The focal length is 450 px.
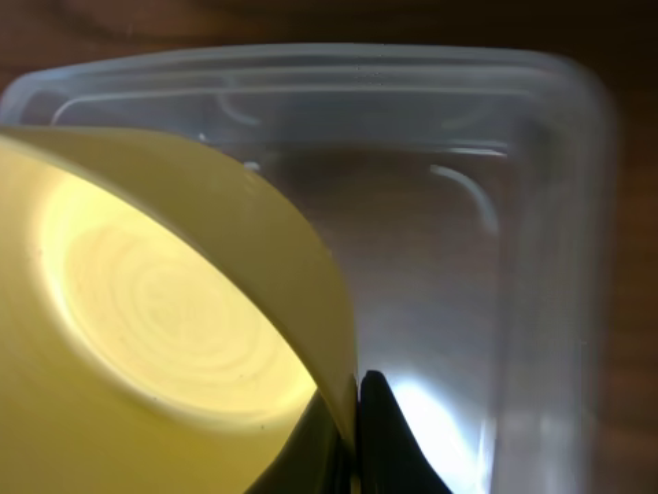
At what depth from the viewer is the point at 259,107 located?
222mm

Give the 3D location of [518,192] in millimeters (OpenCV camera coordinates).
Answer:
(84, -24, 191)

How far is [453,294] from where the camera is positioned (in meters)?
0.204

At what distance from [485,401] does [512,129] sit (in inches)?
4.90

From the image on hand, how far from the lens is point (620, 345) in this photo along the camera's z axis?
0.184m

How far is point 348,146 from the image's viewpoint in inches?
8.29

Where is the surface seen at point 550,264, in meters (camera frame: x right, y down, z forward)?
(0.097, 0.008, 0.190)

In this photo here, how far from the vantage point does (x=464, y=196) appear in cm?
19.9

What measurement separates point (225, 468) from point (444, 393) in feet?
0.368

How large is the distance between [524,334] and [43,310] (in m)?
0.187

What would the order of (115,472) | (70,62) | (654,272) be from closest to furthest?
(115,472)
(654,272)
(70,62)

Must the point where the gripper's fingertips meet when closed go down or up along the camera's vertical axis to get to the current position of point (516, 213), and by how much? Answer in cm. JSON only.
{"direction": "up", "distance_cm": 4.9}

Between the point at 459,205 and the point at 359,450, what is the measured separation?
0.152m

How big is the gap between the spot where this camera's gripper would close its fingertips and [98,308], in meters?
0.093

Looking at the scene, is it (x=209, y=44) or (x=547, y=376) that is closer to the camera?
(x=547, y=376)

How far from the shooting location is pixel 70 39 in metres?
0.255

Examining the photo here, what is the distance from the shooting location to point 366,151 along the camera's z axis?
0.209 m

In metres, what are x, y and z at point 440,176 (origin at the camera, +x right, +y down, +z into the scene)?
(0.051, -0.032, 0.200)

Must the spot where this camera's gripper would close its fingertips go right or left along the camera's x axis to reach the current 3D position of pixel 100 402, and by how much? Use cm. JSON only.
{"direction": "left", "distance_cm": 7.7}

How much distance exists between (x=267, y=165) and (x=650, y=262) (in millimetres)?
176

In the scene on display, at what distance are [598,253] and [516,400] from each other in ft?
0.248

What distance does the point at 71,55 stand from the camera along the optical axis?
0.256 metres

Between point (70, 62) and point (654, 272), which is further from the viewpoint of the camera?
point (70, 62)

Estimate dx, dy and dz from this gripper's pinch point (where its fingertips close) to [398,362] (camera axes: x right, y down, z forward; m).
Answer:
(0.029, 0.021, 0.119)

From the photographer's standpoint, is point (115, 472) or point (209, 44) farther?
point (209, 44)

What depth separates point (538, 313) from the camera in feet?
0.636

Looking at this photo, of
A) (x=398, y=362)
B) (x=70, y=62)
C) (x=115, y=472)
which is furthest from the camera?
(x=70, y=62)
